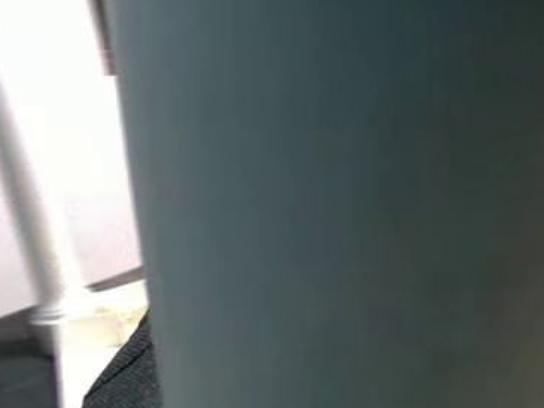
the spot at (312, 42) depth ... 1.7 inches
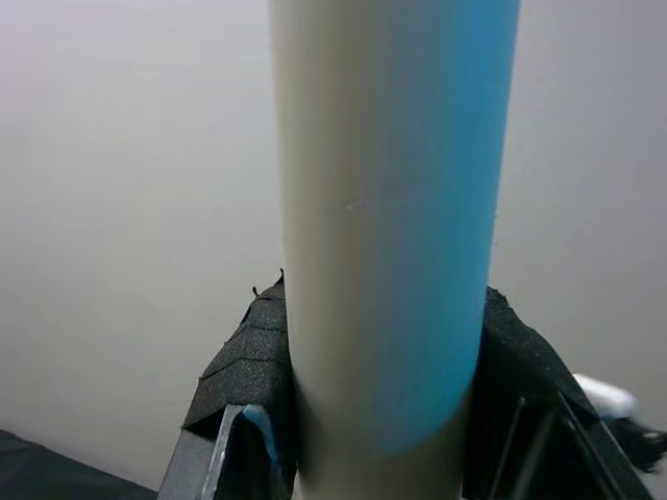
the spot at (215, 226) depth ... 20.5 inches
